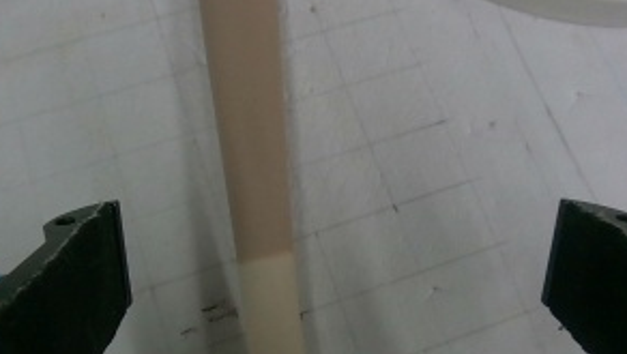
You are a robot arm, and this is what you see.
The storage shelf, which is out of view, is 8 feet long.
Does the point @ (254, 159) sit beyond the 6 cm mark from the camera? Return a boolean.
true
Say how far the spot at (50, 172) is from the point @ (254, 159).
approx. 5.9 cm
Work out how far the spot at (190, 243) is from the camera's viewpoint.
approx. 12.4 cm
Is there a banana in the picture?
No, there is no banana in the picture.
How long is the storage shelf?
The storage shelf is 8 feet long.
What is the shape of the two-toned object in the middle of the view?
Long, narrow and straight
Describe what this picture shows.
A long strip, mostly brown with a paler cream end, stands or lies over a white surface marked with faint grid lines, with two dark gripper fingers at the lower left and right edges.
